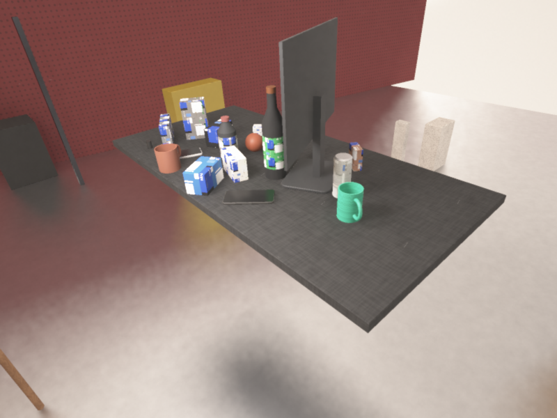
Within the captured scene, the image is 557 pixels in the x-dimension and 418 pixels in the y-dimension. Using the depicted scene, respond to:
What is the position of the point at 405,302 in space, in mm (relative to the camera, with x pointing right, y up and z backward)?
(692, -506, -1910)

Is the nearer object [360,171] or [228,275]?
[360,171]

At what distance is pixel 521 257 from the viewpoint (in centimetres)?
215.6

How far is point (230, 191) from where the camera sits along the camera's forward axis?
3.715 ft

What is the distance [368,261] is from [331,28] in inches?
29.21

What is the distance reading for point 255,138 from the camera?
1.355m

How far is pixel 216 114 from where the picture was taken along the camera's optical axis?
182.4cm

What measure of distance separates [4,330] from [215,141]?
5.215ft

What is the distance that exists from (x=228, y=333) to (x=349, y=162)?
1194mm

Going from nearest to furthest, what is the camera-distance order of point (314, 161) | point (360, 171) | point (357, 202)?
1. point (357, 202)
2. point (314, 161)
3. point (360, 171)

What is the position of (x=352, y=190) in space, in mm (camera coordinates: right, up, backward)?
(208, 52, -985)

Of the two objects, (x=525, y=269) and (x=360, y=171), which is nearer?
(x=360, y=171)

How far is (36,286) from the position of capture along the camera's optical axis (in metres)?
2.152

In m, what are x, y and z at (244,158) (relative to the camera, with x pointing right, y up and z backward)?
(-0.112, 0.168, -1.165)

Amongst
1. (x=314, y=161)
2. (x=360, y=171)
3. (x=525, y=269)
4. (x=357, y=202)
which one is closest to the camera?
(x=357, y=202)

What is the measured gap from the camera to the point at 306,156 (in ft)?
4.410

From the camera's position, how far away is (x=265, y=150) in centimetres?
115.3

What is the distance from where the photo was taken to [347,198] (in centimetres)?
92.9

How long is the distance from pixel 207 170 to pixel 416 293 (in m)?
1.432

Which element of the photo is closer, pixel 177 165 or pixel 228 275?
pixel 177 165

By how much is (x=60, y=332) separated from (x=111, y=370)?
42.4 cm

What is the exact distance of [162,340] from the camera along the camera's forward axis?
1.781m

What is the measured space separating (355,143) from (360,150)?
0.197 feet
